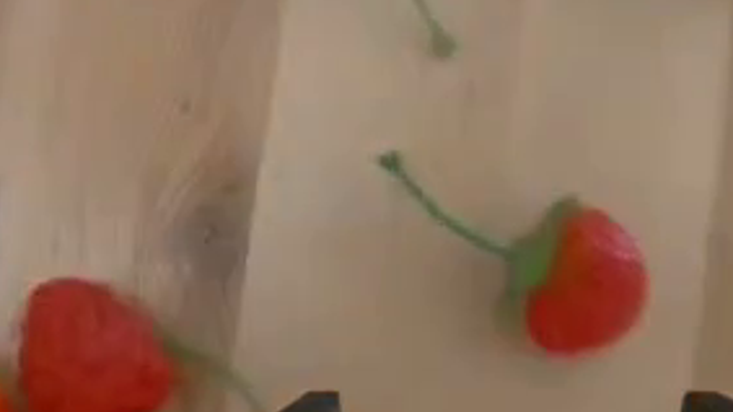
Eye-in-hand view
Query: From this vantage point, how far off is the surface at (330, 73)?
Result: About 16 centimeters
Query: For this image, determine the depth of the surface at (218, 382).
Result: About 15 centimeters
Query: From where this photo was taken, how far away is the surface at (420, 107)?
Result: About 16 centimeters
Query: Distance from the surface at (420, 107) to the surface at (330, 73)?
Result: About 2 centimeters
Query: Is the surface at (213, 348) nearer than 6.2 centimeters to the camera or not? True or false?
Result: False
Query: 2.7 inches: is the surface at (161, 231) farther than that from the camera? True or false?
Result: True
